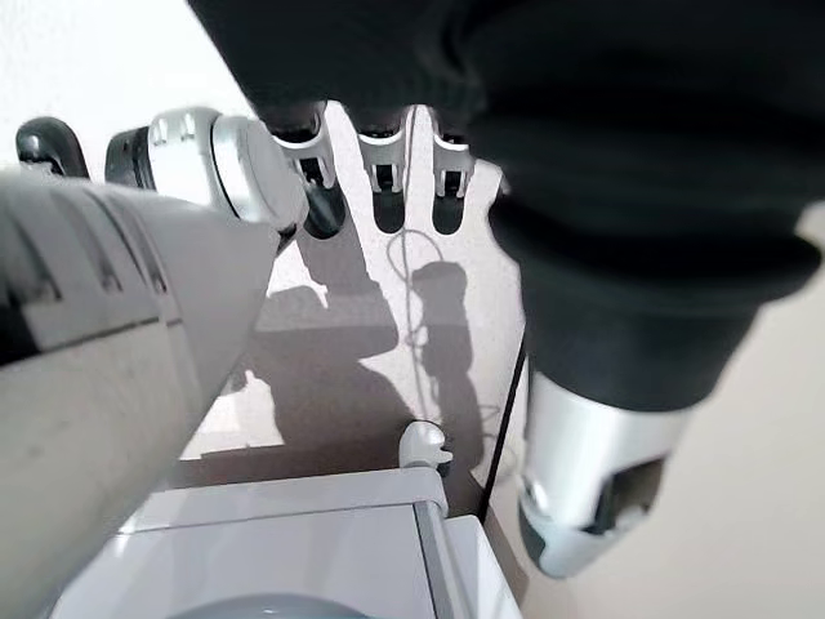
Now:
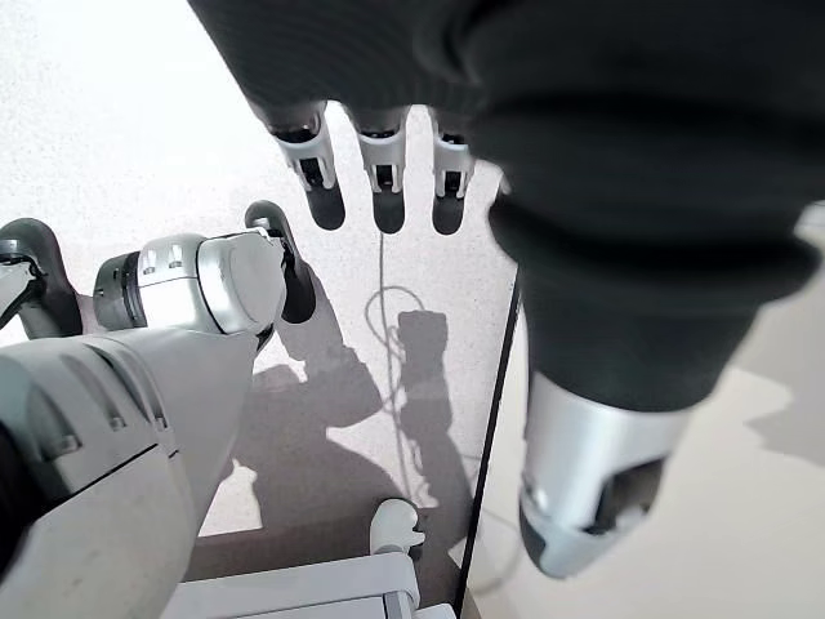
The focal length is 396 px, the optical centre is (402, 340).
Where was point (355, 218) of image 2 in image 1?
hidden
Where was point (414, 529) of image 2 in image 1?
[442, 448]
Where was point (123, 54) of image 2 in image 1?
out of view
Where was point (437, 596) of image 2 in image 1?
[463, 509]
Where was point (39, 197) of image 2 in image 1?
[54, 101]
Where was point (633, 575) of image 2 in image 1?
[668, 490]
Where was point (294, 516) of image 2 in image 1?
[326, 433]
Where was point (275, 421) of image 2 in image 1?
[305, 341]
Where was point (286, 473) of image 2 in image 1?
[318, 393]
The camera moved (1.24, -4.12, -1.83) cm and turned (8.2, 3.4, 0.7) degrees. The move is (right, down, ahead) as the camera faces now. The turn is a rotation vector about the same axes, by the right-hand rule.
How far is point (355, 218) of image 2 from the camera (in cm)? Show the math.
Same point in image 1: hidden, so can't triangulate
Depth ≈ 72.3 cm
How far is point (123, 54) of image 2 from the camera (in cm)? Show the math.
Same point in image 1: out of view, so can't triangulate
Depth ≈ 58.6 cm
